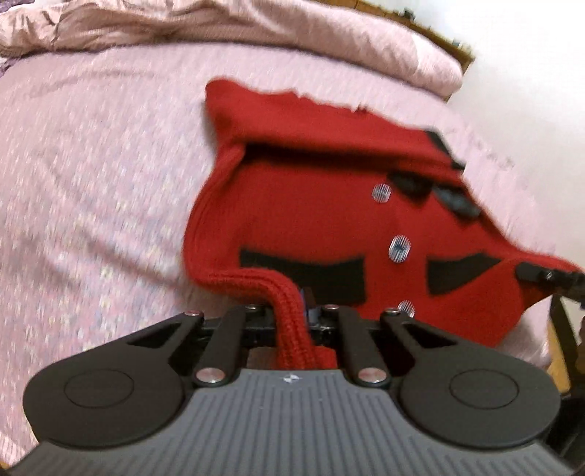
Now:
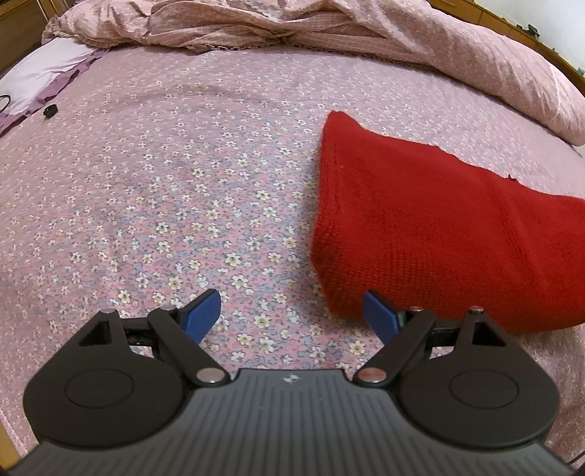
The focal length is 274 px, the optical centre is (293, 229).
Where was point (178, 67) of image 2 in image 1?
[84, 62]
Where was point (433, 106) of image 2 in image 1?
[292, 69]
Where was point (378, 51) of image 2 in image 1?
[248, 37]
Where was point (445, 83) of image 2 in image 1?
[306, 56]
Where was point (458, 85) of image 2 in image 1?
[318, 57]
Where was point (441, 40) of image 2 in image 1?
[301, 22]
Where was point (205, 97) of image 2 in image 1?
[109, 78]
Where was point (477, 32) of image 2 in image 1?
[336, 12]
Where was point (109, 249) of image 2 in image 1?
[48, 170]
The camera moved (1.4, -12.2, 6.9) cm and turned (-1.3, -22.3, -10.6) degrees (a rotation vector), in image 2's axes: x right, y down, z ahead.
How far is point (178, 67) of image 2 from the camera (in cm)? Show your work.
Match in image 1: (84, 62)
Lens distortion: too large to triangulate
Depth by eye ≈ 41.7 cm
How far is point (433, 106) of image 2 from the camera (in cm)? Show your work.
Match in image 1: (292, 69)
Lens distortion: too large to triangulate
Depth by eye ≈ 41.2 cm
